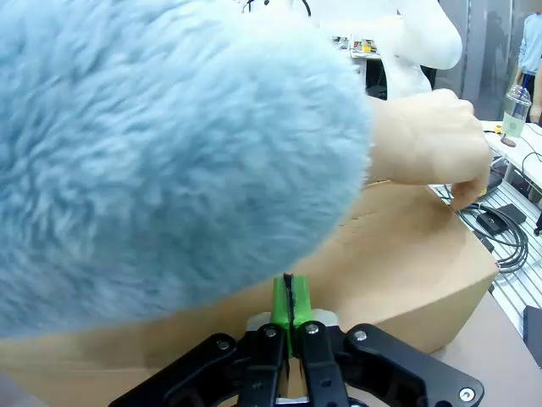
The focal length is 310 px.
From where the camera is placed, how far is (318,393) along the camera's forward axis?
0.232ft

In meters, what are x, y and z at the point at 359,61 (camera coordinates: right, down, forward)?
(0.694, -1.128, 2.122)

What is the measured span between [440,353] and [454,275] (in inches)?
4.13

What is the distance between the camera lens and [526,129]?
0.865m

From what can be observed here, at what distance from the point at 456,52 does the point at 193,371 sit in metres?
0.666

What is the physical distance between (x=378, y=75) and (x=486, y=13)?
62.49 inches

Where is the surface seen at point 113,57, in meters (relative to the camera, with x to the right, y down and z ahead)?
(-0.037, -0.036, 0.061)

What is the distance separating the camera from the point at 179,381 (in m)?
0.077

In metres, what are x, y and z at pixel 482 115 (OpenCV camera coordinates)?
(2.374, -1.023, 2.738)

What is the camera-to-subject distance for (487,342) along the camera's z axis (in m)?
0.221

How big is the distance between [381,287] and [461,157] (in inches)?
3.96

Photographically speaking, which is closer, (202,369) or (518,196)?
(202,369)

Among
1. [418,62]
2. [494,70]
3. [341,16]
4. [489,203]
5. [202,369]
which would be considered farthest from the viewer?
[494,70]

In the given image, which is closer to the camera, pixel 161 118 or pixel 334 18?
pixel 161 118

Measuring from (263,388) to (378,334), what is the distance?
46mm

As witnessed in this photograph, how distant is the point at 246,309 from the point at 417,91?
0.641m

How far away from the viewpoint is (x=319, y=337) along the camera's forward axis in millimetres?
97

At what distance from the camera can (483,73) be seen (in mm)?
2492

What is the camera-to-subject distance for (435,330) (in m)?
0.190

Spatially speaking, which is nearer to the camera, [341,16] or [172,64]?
[172,64]

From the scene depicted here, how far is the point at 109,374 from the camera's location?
0.132 meters

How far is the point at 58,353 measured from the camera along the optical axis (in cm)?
13.4

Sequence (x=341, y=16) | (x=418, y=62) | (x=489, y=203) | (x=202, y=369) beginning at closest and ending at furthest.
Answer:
(x=202, y=369)
(x=418, y=62)
(x=489, y=203)
(x=341, y=16)
